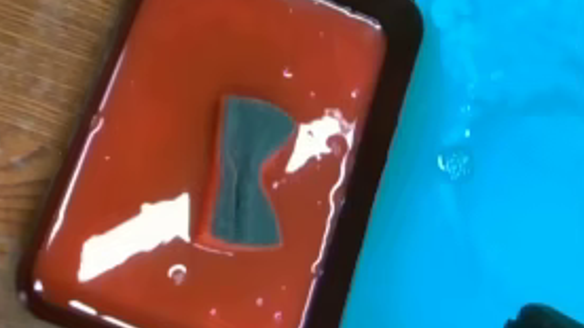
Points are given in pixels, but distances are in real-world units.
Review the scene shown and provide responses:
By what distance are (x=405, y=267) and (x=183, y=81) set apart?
189mm

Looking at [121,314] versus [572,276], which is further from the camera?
[572,276]

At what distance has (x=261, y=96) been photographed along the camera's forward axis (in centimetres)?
45.5

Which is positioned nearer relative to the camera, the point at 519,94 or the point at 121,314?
the point at 121,314

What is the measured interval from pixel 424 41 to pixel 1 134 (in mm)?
297

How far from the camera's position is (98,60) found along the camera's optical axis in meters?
0.428

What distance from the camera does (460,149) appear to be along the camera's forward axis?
50.0 cm

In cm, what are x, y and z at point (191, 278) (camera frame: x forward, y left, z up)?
(42.6, 6.3, -7.0)

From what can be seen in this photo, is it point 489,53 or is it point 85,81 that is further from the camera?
point 489,53

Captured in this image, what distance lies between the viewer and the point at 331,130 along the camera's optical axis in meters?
0.467

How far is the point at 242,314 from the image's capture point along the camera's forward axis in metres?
0.434

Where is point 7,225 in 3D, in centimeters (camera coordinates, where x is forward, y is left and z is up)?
(39.9, 17.2, -3.8)

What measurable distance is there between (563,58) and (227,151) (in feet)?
0.873

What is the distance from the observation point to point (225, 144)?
43.6cm

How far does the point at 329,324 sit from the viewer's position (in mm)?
443

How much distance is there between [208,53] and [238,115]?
0.047 m

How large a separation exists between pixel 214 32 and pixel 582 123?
27.5cm

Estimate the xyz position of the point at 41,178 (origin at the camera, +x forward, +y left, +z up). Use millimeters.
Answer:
(408, 155, -10)

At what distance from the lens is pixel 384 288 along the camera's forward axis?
1.540 ft

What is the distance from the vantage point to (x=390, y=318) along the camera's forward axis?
0.468 metres

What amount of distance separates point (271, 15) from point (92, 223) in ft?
0.598
